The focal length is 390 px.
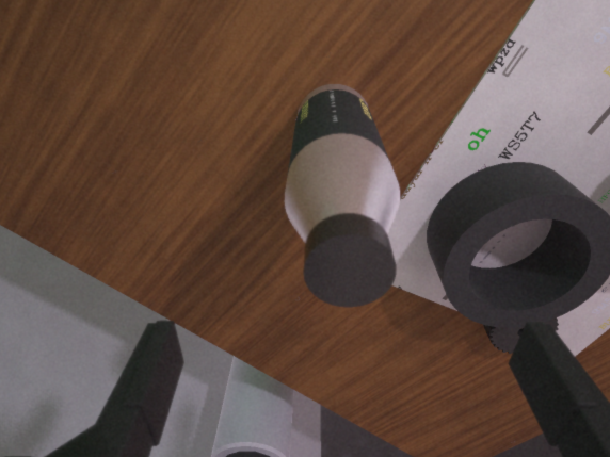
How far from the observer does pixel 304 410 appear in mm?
760

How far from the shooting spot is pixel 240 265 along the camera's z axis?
32.8 cm

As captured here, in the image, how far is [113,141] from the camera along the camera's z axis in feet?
0.893

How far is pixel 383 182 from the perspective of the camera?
5.94 inches

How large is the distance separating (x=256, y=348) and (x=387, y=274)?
0.284 metres

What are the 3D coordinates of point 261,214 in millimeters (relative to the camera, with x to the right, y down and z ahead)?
(-33, -10, 301)

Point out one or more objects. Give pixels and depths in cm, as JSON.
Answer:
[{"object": "bottle", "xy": [341, 198], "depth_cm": 13.9}]

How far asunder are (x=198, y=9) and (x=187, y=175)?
4.29 inches

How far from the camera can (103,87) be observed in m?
0.253

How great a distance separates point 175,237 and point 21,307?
365 mm

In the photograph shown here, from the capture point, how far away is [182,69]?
245mm

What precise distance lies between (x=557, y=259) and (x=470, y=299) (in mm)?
74

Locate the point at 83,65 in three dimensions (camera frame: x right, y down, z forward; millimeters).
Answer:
(-139, -102, 246)

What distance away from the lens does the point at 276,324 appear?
0.364 meters

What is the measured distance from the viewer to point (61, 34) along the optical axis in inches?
9.30
